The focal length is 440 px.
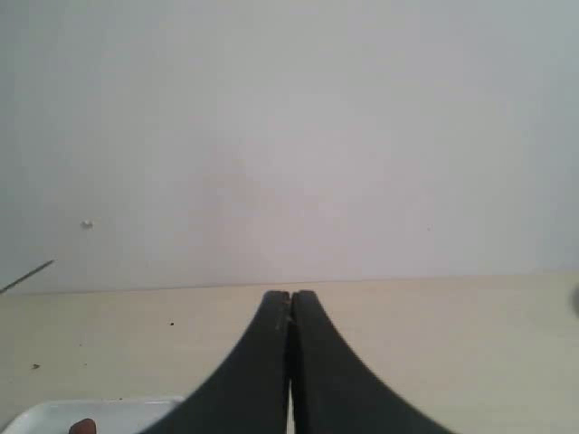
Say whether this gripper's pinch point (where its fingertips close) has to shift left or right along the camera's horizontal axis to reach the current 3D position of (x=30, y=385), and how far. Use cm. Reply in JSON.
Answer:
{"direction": "left", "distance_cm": 30.3}

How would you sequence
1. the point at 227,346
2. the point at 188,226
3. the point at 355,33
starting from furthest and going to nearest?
the point at 188,226
the point at 355,33
the point at 227,346

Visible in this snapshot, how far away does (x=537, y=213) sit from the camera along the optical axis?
682 mm

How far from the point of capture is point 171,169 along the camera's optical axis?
0.67 m

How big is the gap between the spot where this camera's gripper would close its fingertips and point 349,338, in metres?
0.47

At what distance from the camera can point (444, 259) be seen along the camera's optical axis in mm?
710

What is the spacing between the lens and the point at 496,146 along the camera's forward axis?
65.1 centimetres

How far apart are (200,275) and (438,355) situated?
1.263ft

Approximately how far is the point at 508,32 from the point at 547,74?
0.08 metres

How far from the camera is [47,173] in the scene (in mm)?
681

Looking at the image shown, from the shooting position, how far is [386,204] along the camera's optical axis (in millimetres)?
683

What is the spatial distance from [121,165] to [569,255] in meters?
0.70

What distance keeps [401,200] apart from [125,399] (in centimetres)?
45.3

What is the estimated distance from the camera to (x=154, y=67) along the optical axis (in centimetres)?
62.7

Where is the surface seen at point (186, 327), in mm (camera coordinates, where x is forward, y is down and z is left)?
(620, 177, 140)

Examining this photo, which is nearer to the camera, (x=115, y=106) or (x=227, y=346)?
(x=227, y=346)

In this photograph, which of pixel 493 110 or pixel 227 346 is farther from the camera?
pixel 493 110

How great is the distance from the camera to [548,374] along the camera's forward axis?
47.7cm

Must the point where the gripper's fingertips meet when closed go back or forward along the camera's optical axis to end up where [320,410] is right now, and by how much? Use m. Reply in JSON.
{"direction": "back", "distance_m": 0.054}

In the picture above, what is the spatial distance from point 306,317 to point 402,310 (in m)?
0.56

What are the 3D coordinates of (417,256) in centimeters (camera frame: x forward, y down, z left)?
(70.9, 8.9, -20.5)

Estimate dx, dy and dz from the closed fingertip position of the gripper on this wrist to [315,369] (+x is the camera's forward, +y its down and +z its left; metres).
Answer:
(-0.041, -0.004, -0.003)

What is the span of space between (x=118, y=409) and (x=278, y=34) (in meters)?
0.49

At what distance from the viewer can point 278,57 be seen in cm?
61.8

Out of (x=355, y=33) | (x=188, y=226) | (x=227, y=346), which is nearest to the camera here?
(x=227, y=346)

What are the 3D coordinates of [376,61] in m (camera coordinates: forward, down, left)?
(0.617, -0.192, -0.122)

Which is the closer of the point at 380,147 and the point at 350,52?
the point at 350,52
